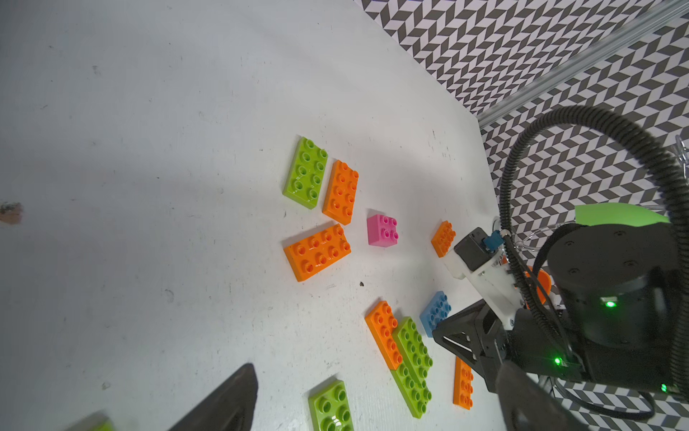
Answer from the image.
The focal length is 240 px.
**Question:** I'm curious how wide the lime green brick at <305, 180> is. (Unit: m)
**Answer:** 0.031 metres.

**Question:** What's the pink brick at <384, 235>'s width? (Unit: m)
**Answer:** 0.036 metres.

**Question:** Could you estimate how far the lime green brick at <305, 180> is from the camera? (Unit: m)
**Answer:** 0.236 metres.

